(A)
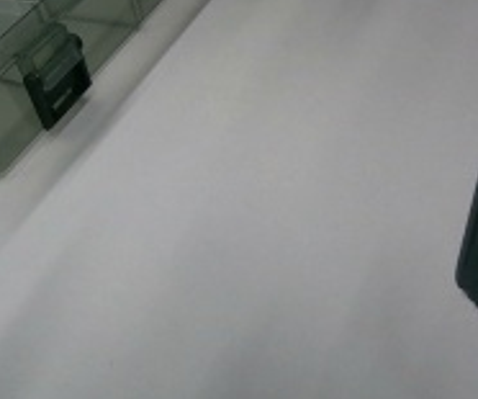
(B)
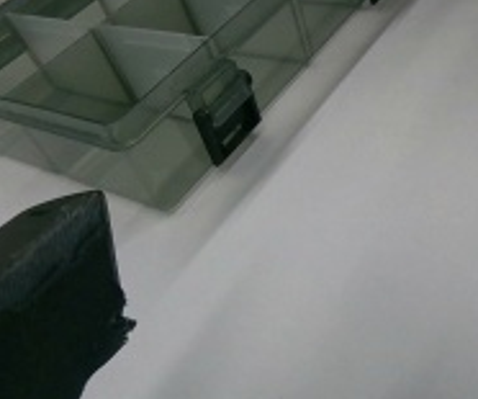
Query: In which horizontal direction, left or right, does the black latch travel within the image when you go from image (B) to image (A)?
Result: left
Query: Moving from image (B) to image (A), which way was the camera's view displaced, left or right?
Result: right
